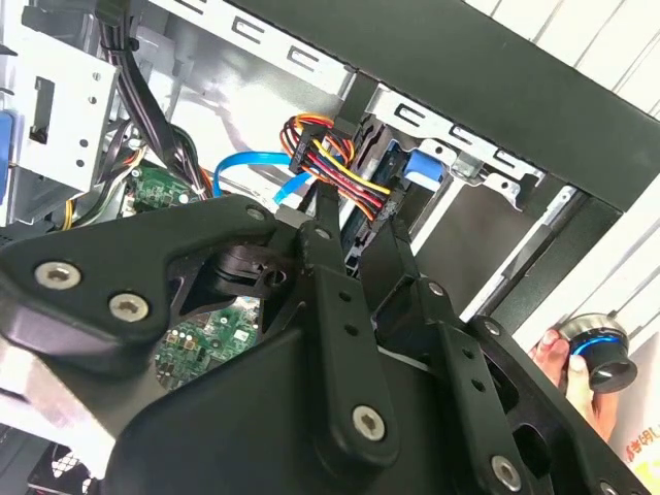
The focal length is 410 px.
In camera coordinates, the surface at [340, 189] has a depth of 7.6 inches.
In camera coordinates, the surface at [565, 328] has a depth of 16.5 inches.
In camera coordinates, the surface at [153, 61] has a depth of 10.1 inches.
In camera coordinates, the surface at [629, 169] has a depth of 6.6 inches.
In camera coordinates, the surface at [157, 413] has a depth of 2.3 inches.
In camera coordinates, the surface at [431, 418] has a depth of 3.1 inches.
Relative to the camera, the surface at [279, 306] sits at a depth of 4.3 inches.
